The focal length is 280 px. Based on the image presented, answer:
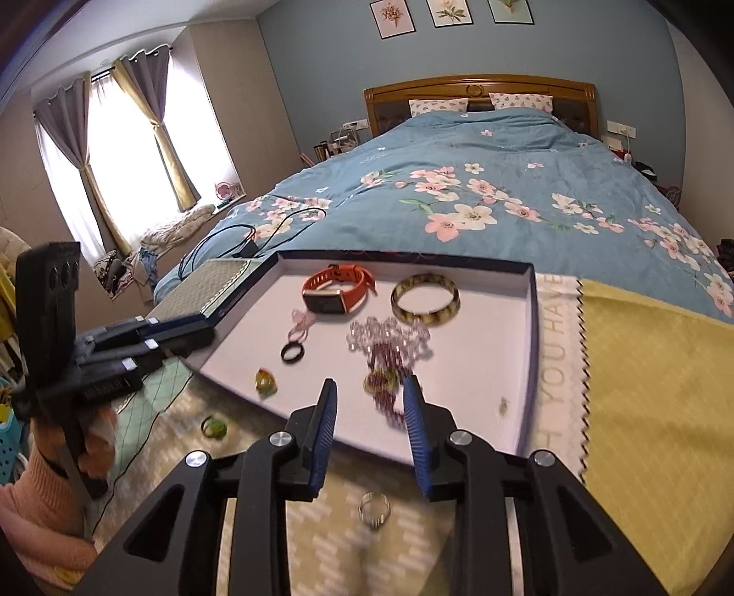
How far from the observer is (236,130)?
1868 mm

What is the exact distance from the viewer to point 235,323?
296mm

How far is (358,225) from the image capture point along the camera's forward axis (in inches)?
20.84

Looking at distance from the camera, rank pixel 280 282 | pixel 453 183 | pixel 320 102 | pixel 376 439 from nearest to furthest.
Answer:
1. pixel 376 439
2. pixel 280 282
3. pixel 453 183
4. pixel 320 102

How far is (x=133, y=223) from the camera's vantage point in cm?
163.7

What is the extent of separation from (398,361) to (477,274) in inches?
4.52

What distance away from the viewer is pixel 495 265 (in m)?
0.23

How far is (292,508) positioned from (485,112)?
203.1cm

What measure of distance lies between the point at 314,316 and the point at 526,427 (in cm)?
21.0

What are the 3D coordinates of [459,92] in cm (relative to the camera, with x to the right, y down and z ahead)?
(65.0, -160.6, 145.3)

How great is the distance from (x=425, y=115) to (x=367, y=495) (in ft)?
6.70

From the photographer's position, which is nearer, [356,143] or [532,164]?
[532,164]

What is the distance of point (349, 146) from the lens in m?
2.17

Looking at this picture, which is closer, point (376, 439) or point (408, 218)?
point (376, 439)

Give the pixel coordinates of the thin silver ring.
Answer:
(374, 508)

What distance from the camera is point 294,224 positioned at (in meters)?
0.79

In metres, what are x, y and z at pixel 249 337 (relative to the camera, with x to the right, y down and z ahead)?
(-0.124, 0.021, 0.275)

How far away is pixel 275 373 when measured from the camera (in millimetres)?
231
